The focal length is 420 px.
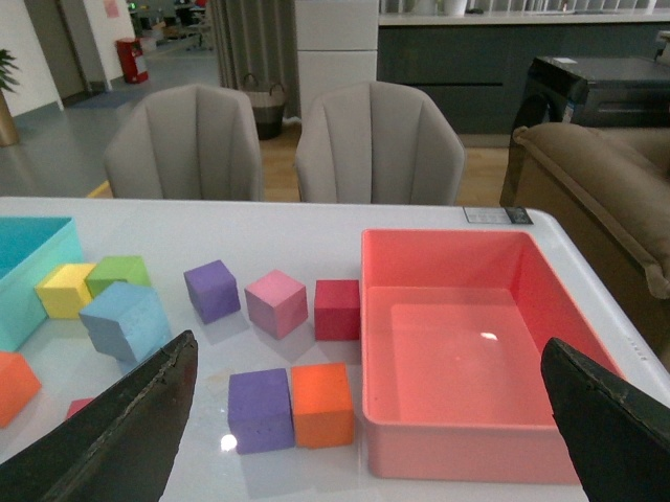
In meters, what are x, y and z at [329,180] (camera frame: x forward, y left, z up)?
(1.154, 0.017, 0.209)

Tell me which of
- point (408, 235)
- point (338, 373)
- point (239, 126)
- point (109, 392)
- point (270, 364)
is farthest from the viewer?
point (239, 126)

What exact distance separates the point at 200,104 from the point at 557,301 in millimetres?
1045

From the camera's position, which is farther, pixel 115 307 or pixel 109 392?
pixel 115 307

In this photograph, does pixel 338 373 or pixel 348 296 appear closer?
pixel 338 373

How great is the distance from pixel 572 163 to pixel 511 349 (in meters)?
1.011

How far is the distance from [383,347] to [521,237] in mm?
258

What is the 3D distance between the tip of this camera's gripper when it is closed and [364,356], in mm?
319

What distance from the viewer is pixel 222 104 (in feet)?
3.724

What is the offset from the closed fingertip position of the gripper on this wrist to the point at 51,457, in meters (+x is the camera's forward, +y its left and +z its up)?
(-0.038, 0.051, -0.008)

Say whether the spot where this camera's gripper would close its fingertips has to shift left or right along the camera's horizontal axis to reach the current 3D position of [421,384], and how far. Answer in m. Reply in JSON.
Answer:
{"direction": "right", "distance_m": 0.096}

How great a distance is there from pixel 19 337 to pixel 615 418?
68.4cm

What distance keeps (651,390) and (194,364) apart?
0.596 meters

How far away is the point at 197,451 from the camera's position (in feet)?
1.441

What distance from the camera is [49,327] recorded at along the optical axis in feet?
1.957

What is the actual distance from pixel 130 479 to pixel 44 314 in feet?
2.151

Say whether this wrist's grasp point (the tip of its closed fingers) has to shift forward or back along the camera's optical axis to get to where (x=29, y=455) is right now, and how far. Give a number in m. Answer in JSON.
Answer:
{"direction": "back", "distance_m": 0.038}

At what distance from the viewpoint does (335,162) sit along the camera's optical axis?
1.175 metres

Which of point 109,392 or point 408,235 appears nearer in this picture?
point 109,392

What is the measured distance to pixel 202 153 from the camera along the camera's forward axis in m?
1.211

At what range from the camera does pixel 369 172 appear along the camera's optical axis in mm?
1200

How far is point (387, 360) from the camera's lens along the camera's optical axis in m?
0.536

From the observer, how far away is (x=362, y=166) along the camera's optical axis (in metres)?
1.188

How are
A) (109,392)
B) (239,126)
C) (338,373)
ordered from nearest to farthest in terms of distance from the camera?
(109,392) → (338,373) → (239,126)

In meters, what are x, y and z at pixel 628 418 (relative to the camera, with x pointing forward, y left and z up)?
(0.073, -0.052, -0.029)

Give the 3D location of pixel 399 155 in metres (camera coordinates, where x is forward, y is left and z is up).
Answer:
(1.183, -0.181, 0.286)

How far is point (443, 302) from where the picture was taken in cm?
63.1
